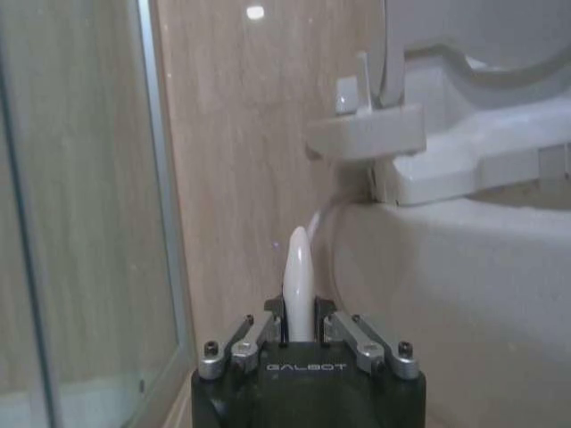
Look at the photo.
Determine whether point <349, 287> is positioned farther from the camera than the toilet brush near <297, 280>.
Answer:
Yes.
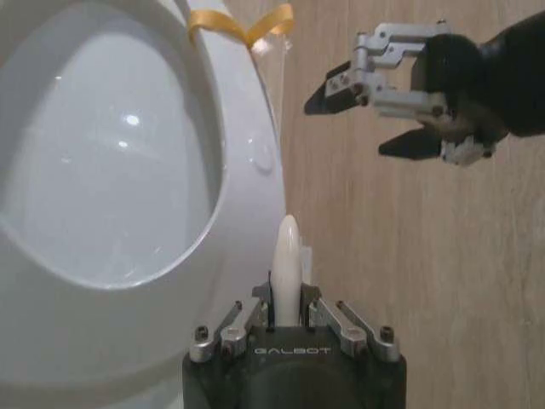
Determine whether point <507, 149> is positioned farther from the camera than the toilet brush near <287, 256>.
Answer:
Yes.
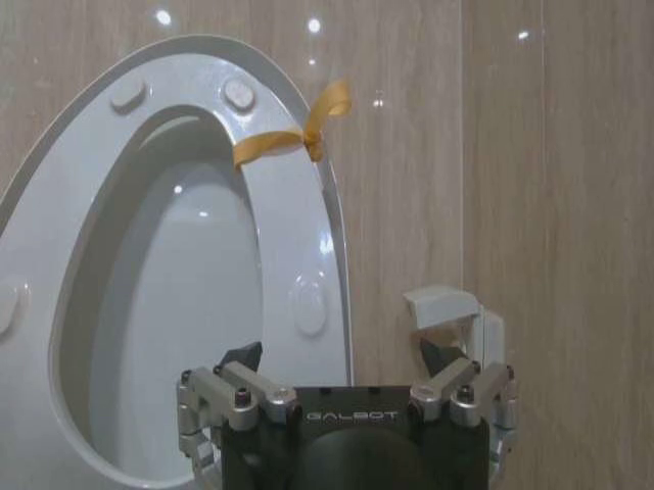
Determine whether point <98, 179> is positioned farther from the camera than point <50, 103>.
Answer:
No.
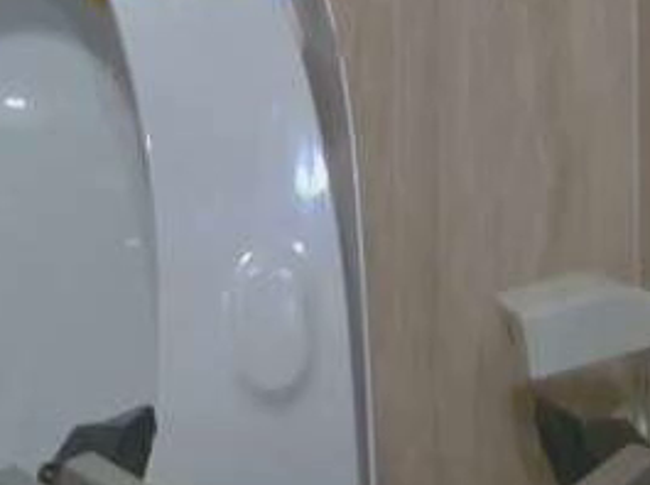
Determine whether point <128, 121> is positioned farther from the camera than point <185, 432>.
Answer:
Yes.
